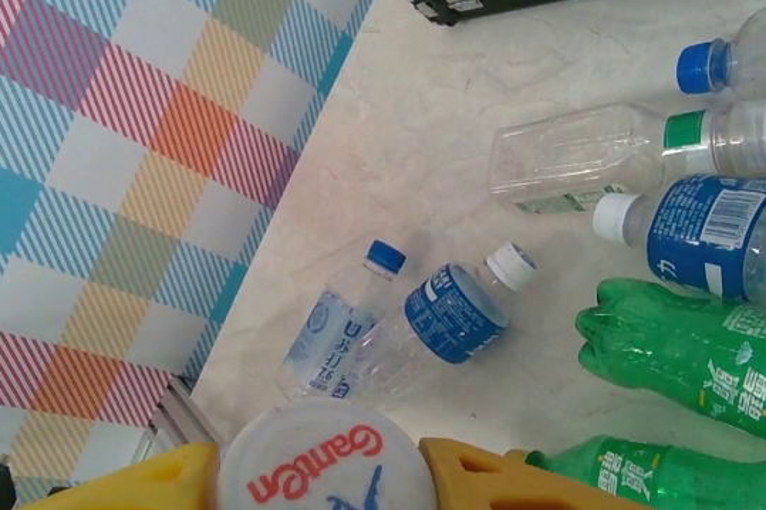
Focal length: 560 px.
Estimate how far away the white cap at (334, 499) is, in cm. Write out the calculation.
Physical size ≈ 3.0 cm
Edges: (216, 499), (435, 499)
Size in the image = 435 - 216 = 219 px
Depth = focal length · physical size / size in the image = 560 · 3.0 / 219 = 7.7 cm
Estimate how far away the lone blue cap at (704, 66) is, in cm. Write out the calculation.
Physical size ≈ 3.0 cm
Edges: (704, 41), (704, 93)
Size in the image = 93 - 41 = 52 px
Depth = focal length · physical size / size in the image = 560 · 3.0 / 52 = 32.3 cm
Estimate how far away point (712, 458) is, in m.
0.263
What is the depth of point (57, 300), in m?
0.650
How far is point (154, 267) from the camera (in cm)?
70.4
